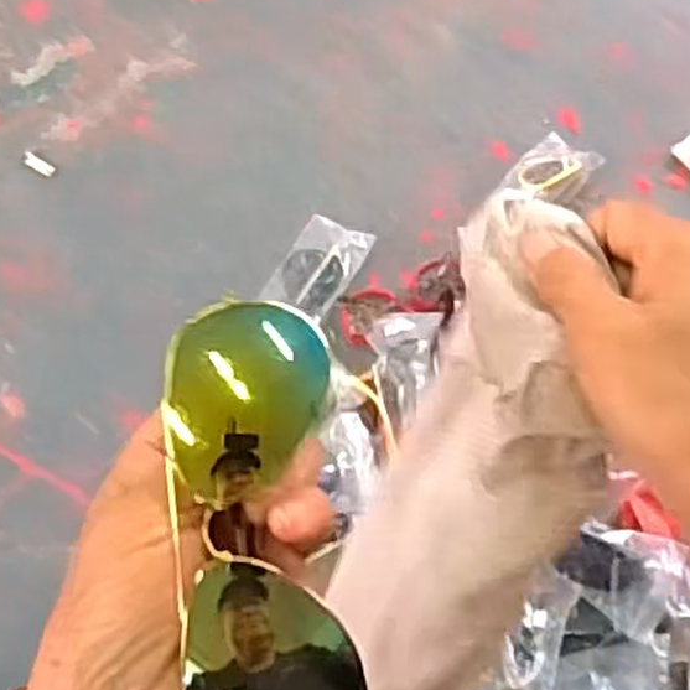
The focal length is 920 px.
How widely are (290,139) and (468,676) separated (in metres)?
0.669

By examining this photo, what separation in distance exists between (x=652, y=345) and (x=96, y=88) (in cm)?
85.4

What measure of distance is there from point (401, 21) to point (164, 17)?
0.282m

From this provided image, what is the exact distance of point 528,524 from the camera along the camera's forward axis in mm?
385

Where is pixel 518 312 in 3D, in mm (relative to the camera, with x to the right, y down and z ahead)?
(61, -13, 331)

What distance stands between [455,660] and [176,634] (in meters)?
0.171

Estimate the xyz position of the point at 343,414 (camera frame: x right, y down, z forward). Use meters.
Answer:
(-0.002, 0.055, 0.800)

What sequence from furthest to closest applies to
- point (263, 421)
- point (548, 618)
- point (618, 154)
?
point (618, 154)
point (548, 618)
point (263, 421)

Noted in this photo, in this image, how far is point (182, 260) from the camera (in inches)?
36.52

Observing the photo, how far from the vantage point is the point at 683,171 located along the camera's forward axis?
93.7 cm

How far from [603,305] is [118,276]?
68.9cm

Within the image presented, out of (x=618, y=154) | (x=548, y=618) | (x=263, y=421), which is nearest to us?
(x=263, y=421)

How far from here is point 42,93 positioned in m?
1.000

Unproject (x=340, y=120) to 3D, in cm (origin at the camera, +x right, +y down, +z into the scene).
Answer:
(-0.5, -24.2, 96.8)

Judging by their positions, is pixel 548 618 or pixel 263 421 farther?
pixel 548 618

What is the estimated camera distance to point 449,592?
1.323 ft

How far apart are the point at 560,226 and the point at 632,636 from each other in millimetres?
495

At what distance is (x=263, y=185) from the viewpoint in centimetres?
95.6

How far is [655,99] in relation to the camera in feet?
3.205

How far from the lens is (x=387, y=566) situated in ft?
1.399

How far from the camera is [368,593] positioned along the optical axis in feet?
1.405

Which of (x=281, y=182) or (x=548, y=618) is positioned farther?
(x=281, y=182)
